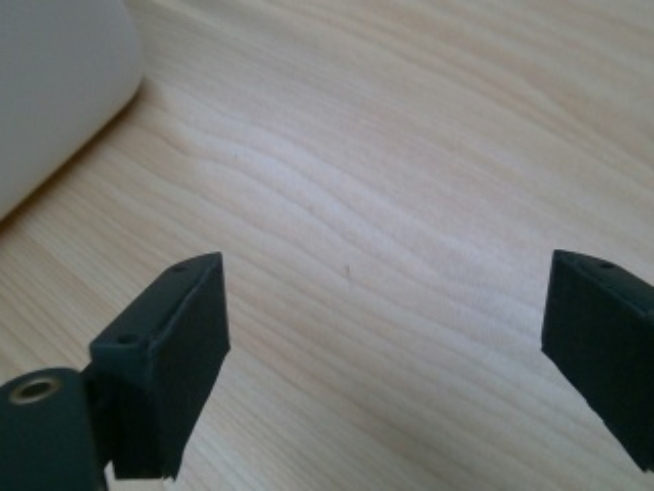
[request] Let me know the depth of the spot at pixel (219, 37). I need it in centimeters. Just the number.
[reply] 24.4
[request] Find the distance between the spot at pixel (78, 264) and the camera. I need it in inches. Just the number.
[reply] 7.5
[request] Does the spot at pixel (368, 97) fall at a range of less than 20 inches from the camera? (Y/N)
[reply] Y
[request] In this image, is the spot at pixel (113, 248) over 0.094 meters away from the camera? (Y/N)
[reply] Y
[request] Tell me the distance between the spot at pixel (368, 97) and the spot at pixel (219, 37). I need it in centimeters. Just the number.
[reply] 9.2
